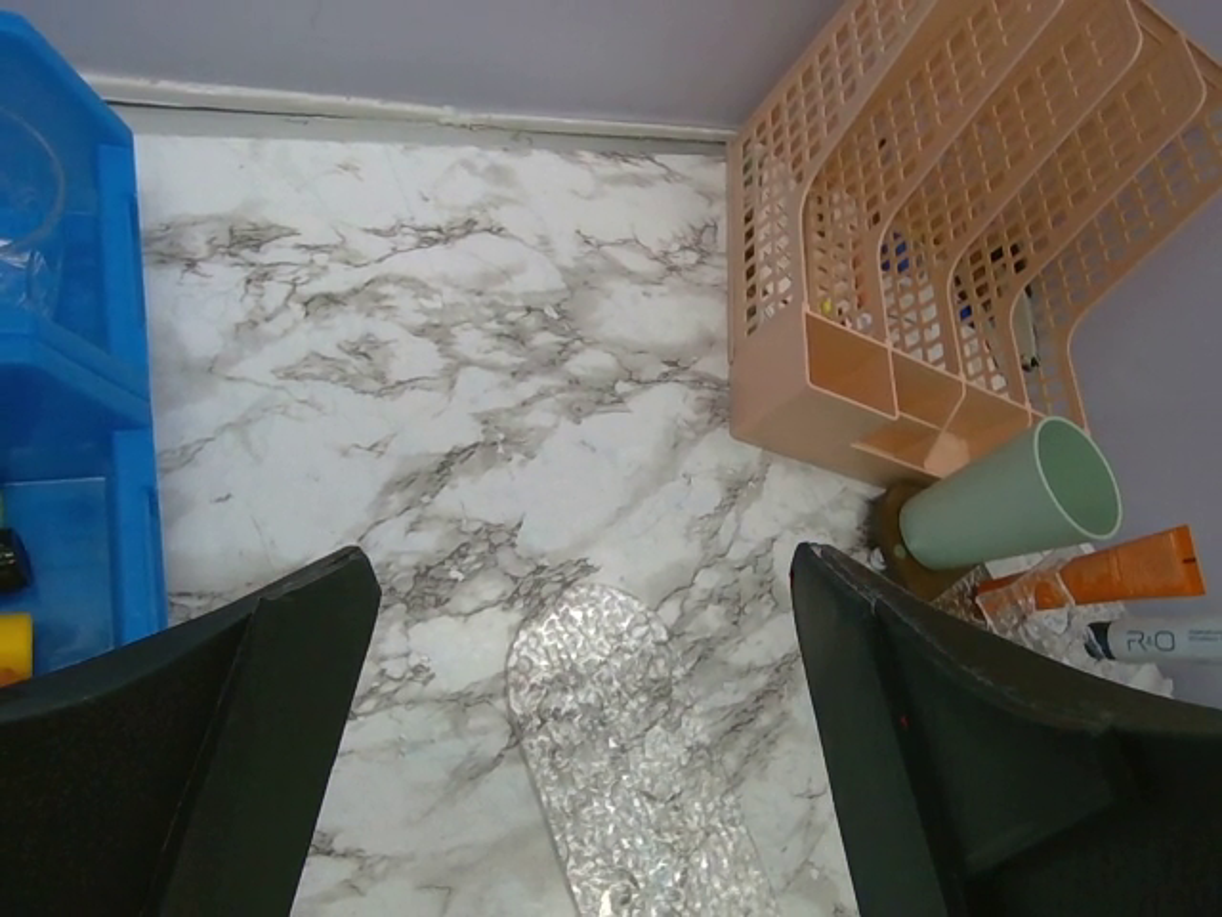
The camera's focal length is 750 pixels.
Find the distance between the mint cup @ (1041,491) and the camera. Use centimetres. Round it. 47
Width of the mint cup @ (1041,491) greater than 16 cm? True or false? False.
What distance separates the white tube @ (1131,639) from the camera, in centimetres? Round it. 48
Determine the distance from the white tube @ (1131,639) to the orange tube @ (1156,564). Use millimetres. 52
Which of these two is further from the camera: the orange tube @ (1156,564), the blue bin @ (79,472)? orange tube
